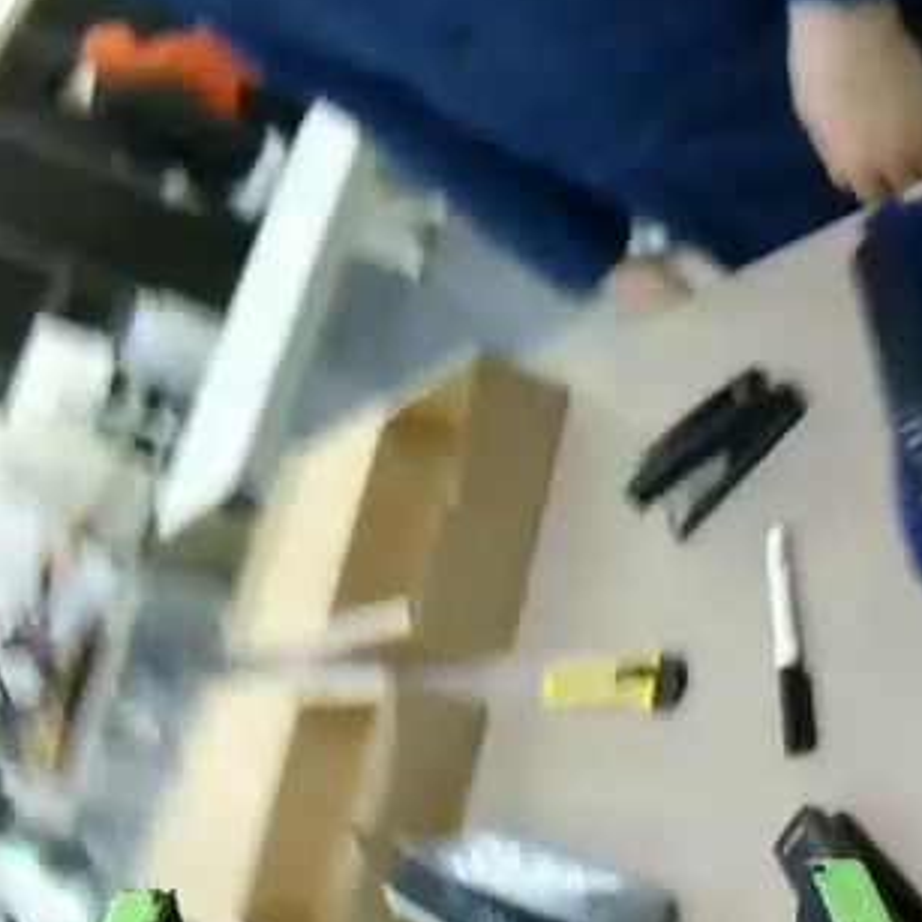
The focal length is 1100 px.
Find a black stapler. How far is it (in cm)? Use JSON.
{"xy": [713, 448], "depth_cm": 62.9}
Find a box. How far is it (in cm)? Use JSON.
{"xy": [467, 482], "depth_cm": 83.3}
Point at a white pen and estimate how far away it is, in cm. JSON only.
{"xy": [788, 644], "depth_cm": 55.7}
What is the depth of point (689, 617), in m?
0.652
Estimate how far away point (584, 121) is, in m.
0.663
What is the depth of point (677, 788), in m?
0.608
